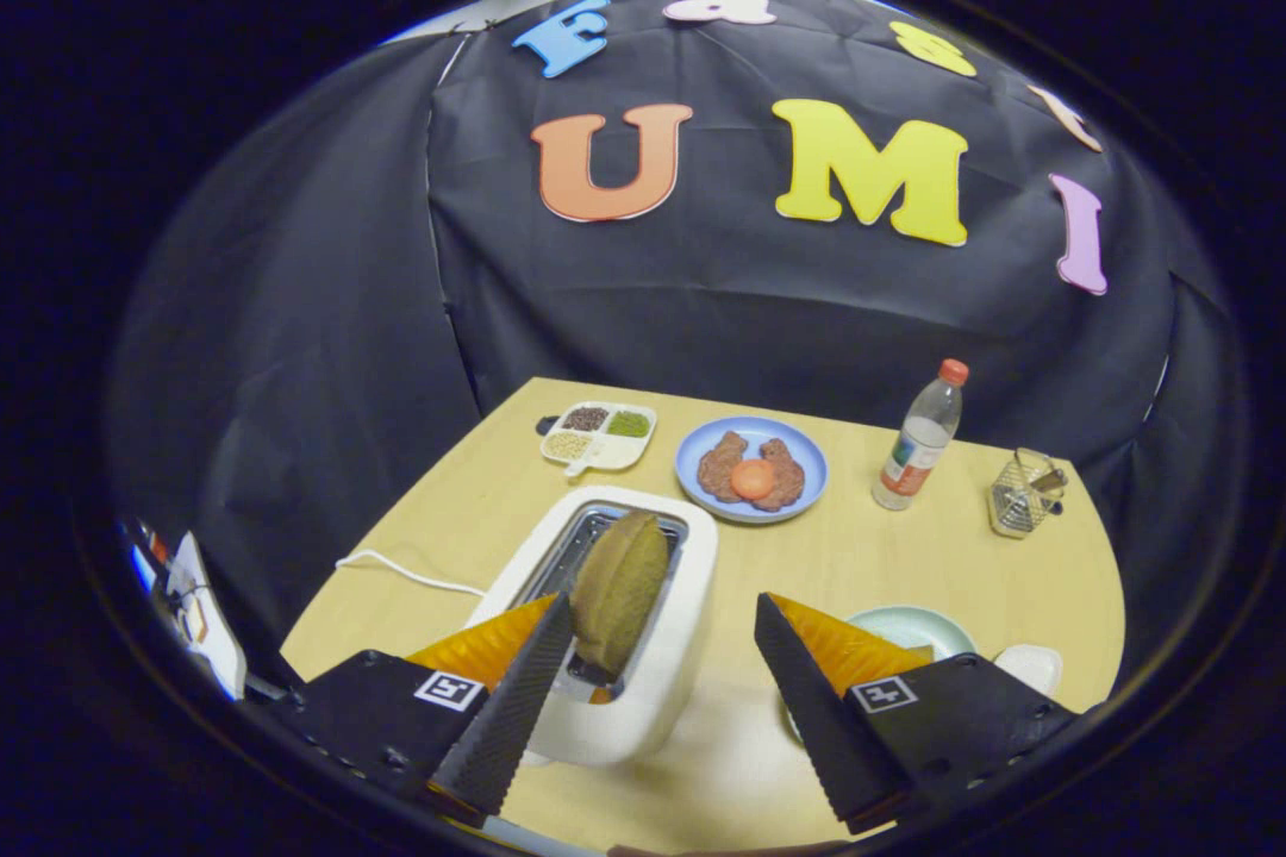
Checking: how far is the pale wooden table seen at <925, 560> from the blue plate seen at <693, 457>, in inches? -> About 13.6 in, straight-line.
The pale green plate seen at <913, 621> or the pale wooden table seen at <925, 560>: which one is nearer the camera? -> the pale green plate
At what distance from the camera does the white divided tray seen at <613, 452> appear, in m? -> Roughly 0.519 m.
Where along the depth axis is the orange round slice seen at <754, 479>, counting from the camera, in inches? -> The orange round slice seen at <754, 479> sits about 18.1 in away.
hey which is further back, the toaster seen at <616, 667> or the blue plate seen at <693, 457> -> The blue plate is farther.
